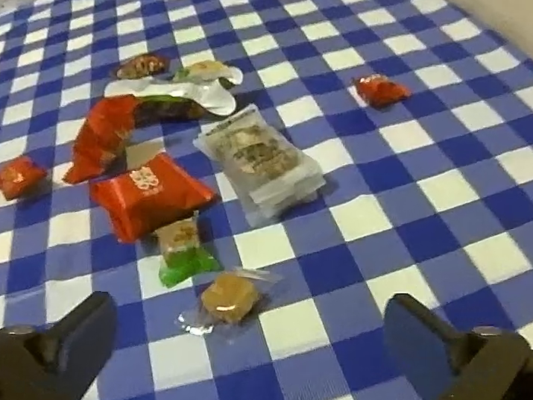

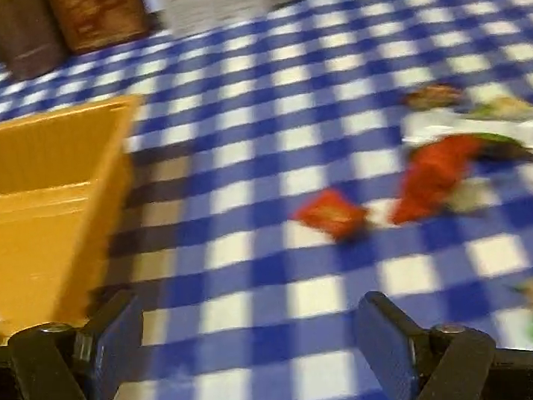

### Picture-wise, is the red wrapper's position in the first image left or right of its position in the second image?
Left

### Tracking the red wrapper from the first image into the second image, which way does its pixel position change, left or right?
Right

